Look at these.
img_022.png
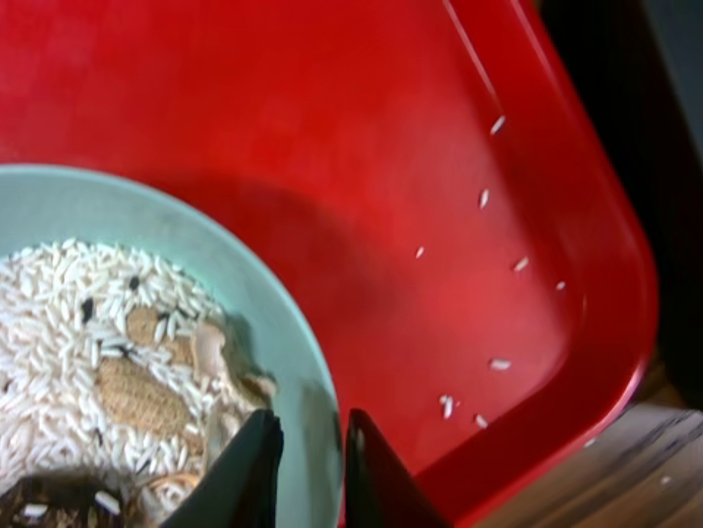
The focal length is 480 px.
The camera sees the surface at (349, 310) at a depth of 15.0 cm.
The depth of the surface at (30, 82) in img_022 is 12.8 cm.
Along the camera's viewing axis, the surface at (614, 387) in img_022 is 15.4 cm out.
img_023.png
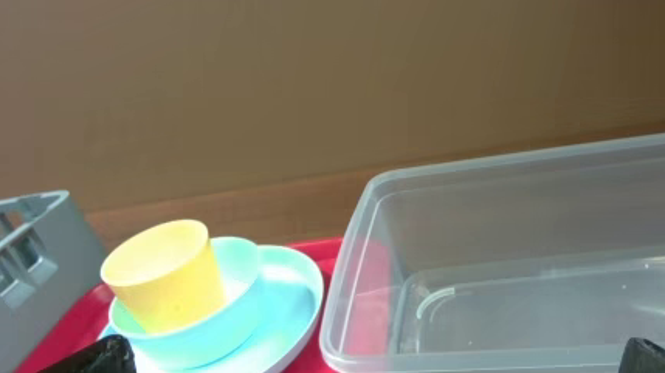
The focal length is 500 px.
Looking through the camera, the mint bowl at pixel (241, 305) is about 36.3 cm away.
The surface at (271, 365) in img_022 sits 12.3 cm from the camera.
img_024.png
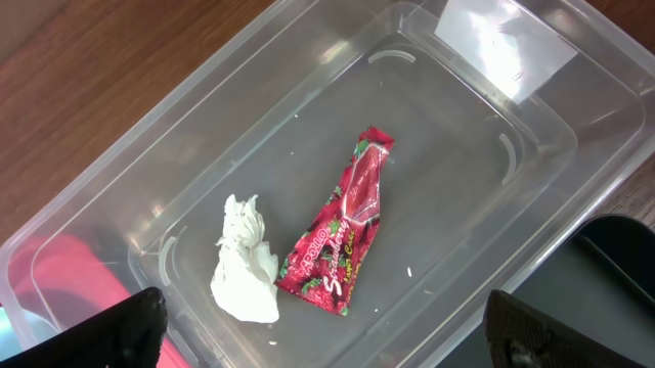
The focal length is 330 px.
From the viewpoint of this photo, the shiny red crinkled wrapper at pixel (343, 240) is 24.6 cm away.
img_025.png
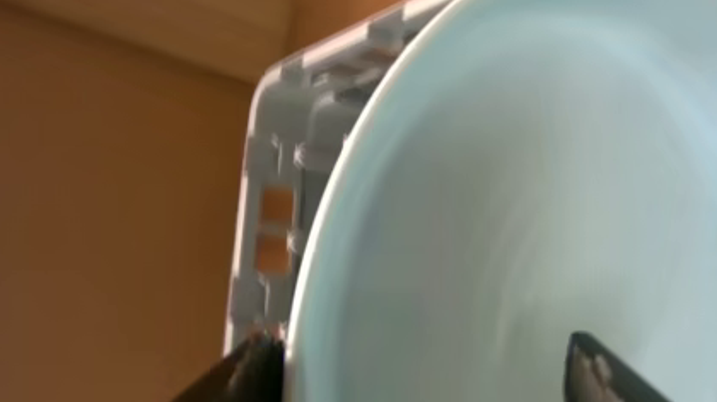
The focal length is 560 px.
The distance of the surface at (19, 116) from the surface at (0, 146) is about 2.8 cm.
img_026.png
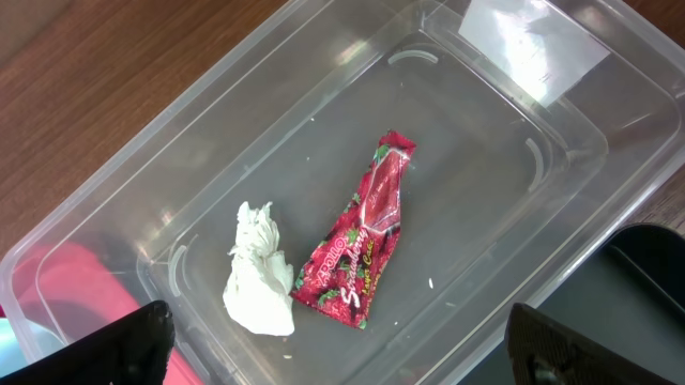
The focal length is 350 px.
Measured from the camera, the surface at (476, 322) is 24.0 cm away.
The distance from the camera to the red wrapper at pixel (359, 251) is 24.5 cm.
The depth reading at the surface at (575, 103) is 25.4 cm.
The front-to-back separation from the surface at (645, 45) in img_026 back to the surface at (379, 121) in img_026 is 7.5 cm.
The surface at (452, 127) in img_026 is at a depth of 27.0 cm.
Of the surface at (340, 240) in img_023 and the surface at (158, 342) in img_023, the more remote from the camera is the surface at (340, 240) in img_023.
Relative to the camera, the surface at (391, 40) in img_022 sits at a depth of 15.5 cm.
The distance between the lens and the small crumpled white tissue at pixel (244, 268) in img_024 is 22.8 cm.
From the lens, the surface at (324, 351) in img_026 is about 24.8 cm away.
